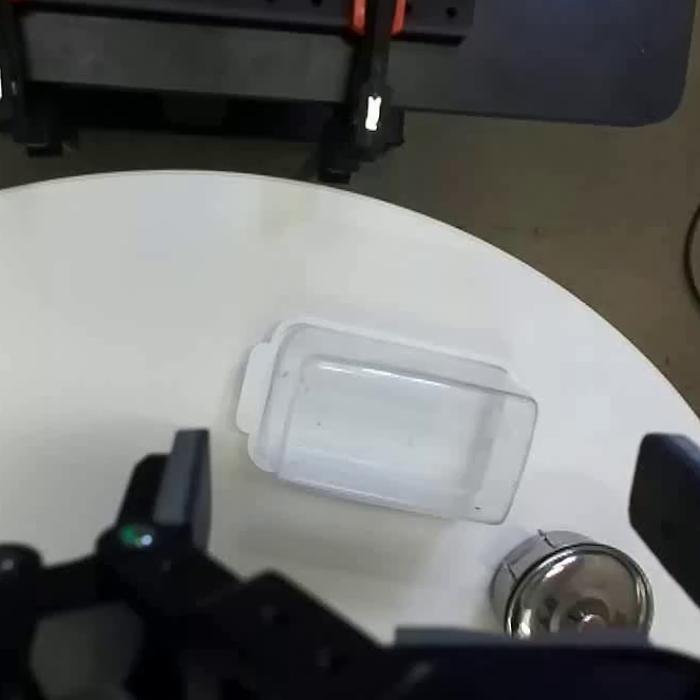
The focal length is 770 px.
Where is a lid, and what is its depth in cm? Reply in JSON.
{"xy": [570, 585], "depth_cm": 49.9}
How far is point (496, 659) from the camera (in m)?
0.095
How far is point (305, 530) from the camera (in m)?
0.515
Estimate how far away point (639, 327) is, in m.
1.280
